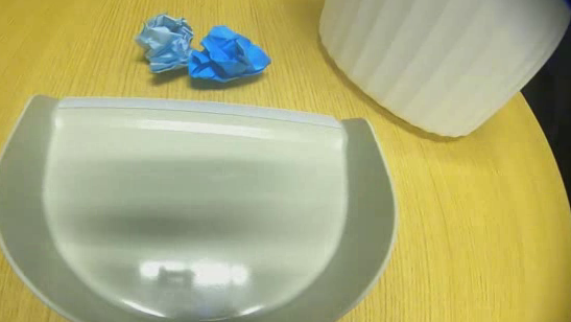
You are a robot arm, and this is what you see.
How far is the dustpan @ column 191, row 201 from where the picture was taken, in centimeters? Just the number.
16.1
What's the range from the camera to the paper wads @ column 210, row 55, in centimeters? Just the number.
21.7
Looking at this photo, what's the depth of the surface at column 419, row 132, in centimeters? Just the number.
27.1
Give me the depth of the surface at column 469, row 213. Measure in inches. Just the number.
9.5
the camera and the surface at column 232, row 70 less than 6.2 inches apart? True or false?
False.
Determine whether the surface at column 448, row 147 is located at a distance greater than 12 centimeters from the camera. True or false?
True.
